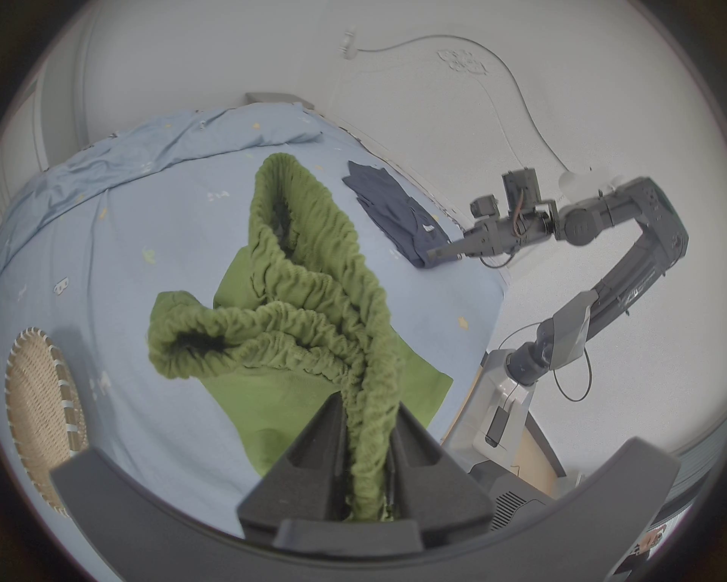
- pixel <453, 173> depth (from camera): 27in
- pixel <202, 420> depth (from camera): 7in
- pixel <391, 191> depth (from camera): 25in
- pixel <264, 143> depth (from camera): 21in
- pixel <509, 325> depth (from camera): 22in
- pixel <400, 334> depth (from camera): 14in
